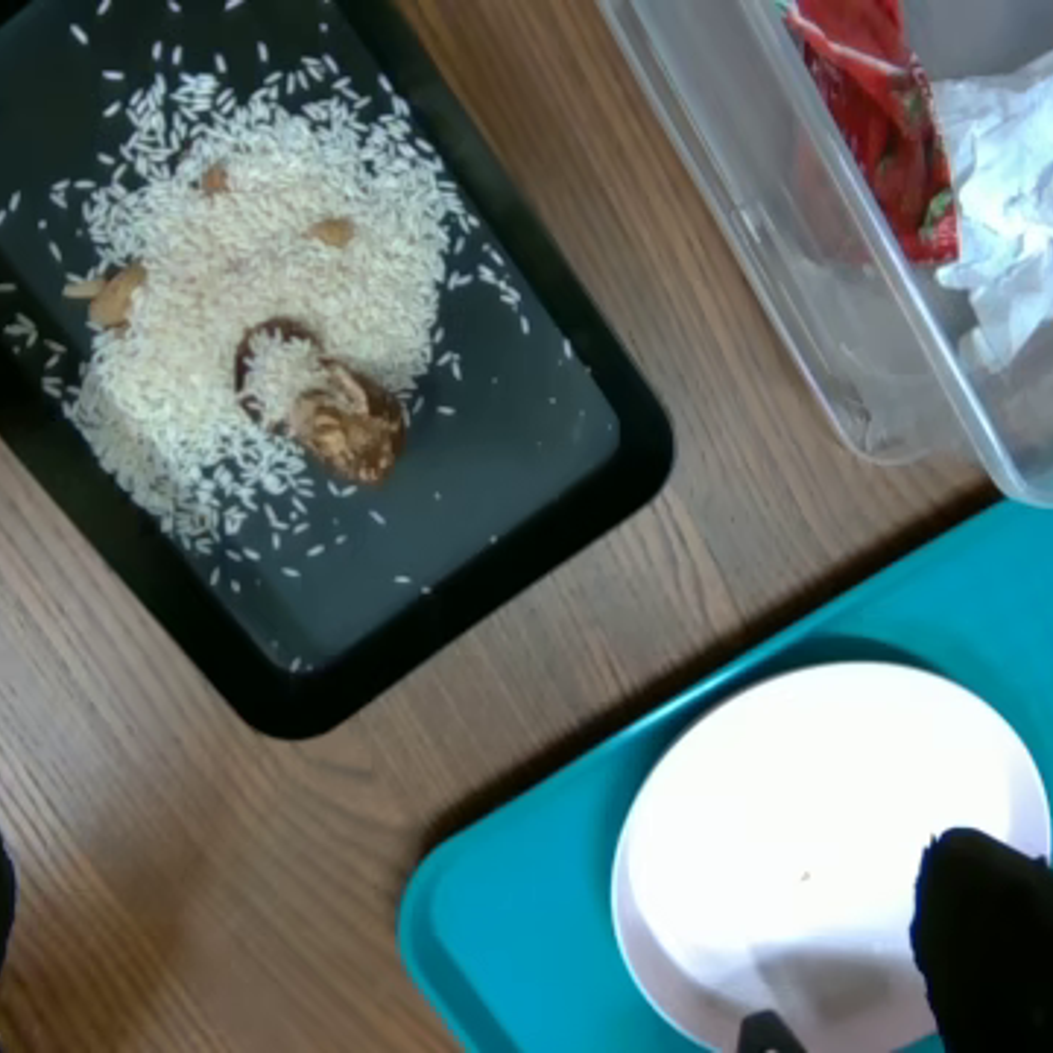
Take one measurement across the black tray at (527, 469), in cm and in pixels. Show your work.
Real size ≈ 20.0 cm
Opposite edges: (15, 453), (447, 90)
Size in pixels = √((447 − 15)² + (453 − 90)²) = 564 px
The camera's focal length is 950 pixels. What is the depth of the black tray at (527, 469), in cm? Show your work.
Distance from the camera = focal length × real size / size in pixels = 950 × 20.0 / 564 = 33.7 cm
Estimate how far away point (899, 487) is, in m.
0.38
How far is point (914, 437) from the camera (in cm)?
36.9
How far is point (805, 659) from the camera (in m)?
0.39
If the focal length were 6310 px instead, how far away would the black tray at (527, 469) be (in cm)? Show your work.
Distance from the camera = focal length × real size / size in pixels = 6310 × 20.0 / 564 = 223.8 cm
